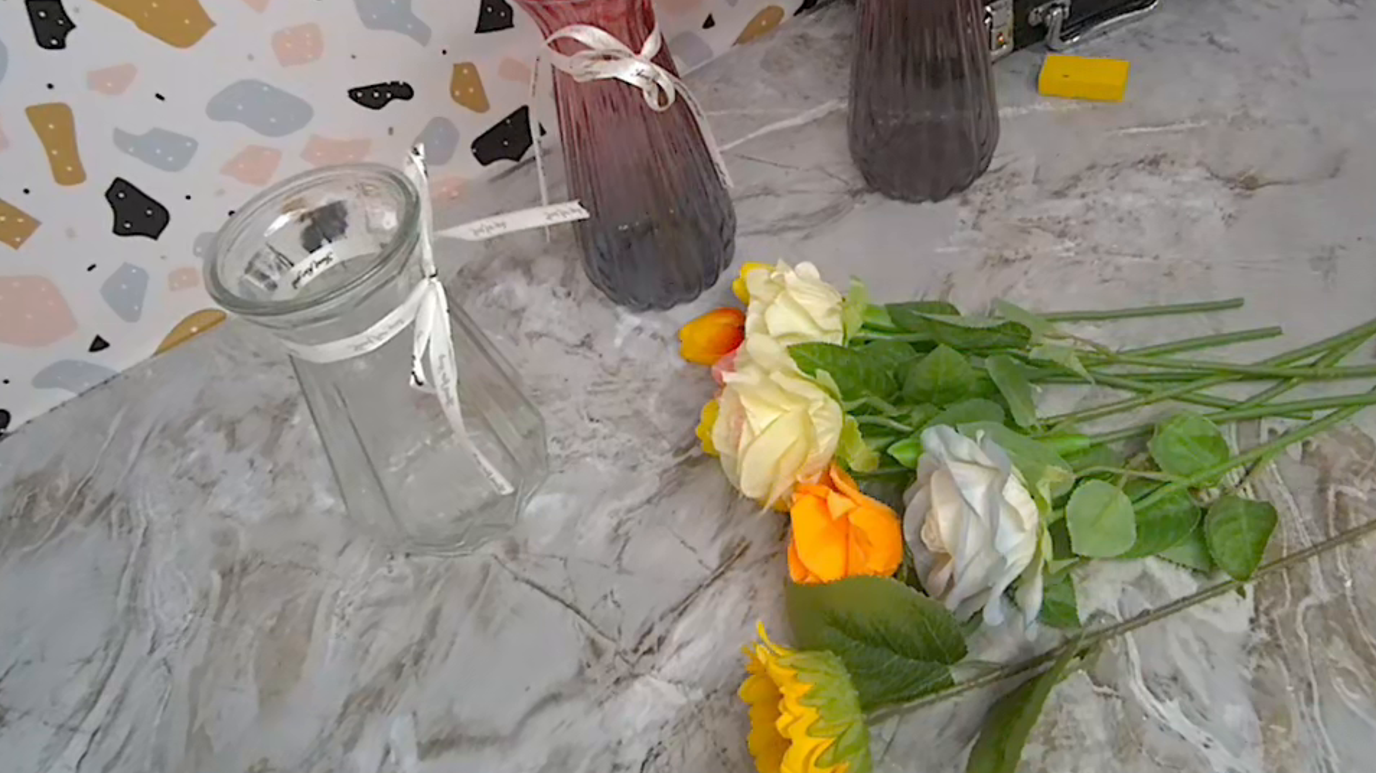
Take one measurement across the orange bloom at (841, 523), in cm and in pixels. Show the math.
Physical size: about 5.1 cm
Edge pixels: (791, 523), (900, 523)
Size in pixels = 900 - 791 = 109 px
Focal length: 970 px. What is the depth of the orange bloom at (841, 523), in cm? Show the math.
Depth = focal length * physical size / size in pixels = 970 * 5.1 / 109 = 45.4 cm
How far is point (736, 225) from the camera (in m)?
0.622
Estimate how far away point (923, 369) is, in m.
0.488
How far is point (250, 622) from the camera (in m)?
0.508
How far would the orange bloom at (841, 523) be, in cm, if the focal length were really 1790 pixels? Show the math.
Depth = focal length * physical size / size in pixels = 1790 * 5.1 / 109 = 83.8 cm
